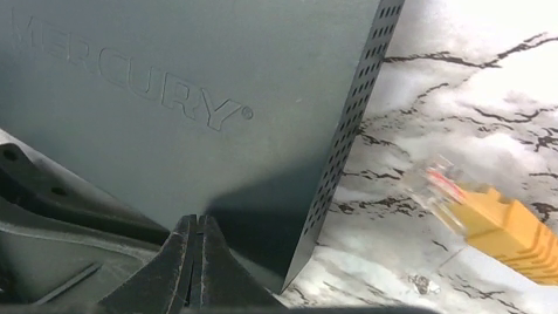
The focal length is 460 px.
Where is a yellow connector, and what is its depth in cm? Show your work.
Location: (497, 225)
Edge pixels: (489, 255), (519, 203)
Size in the image = √((519 − 489)² + (255 − 203)²) = 60 px
True size ≈ 1.5 cm
Depth = focal length × true size / size in the image = 460 × 1.5 / 60 = 11.5 cm
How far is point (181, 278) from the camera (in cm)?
9.4
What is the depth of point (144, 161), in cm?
16.0
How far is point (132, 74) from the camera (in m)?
0.149
